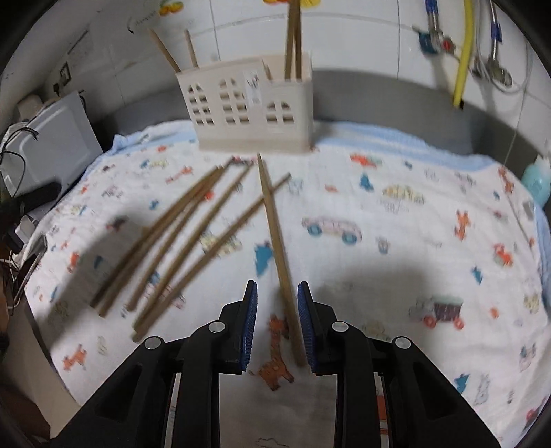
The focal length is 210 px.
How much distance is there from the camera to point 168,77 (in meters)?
0.337

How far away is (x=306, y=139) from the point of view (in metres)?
0.270

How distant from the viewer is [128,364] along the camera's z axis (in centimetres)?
5.1

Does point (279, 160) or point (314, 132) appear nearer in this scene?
point (279, 160)

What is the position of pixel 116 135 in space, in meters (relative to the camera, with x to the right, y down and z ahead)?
(-0.464, -0.290, 0.443)

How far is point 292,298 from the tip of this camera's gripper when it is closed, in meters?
0.027

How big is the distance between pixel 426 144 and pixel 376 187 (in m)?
0.214

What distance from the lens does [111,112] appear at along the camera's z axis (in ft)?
1.321

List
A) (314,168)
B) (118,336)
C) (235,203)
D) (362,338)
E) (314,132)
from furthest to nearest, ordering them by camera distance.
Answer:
(314,132), (314,168), (235,203), (118,336), (362,338)

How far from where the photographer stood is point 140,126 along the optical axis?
1.390ft

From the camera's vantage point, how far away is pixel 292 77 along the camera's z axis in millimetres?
202

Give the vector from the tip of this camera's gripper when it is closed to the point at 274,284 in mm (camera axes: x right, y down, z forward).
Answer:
(-2, 2, 32)

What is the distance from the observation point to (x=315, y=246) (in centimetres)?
18.0

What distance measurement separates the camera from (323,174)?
0.806 feet

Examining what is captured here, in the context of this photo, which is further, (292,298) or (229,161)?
(229,161)

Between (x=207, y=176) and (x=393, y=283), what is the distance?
250 millimetres

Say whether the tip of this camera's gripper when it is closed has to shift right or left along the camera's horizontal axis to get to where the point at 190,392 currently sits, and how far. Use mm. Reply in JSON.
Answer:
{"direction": "left", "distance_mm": 26}

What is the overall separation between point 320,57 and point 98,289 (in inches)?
18.48

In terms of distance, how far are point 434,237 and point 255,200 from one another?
0.635 ft

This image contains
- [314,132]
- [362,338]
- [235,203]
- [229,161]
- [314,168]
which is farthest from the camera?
[314,132]

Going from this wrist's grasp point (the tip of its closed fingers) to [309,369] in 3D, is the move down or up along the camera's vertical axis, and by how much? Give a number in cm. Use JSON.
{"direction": "down", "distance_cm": 5.2}

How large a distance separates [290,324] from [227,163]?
233mm

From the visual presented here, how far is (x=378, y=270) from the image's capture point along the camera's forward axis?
158 millimetres

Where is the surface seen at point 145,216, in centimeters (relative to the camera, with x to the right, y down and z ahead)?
(-16.4, -2.2, 23.3)

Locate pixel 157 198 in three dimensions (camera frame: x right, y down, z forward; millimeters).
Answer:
(-159, -49, 255)

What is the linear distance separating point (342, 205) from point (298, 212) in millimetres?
47
